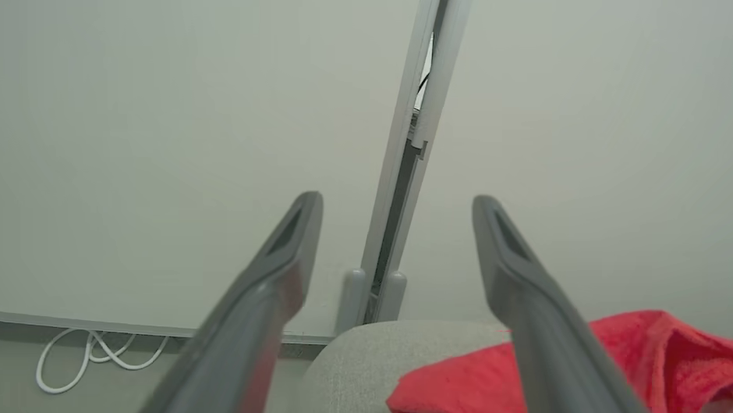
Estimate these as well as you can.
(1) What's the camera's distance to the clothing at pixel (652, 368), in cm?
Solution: approximately 20.4 cm
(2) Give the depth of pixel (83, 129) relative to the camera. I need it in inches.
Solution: approximately 22.9 in
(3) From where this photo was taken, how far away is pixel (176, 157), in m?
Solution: approximately 0.610 m
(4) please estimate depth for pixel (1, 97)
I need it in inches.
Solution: approximately 21.8 in
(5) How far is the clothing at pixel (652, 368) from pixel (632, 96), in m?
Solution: approximately 0.606 m
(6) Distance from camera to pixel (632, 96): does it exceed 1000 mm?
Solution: nope
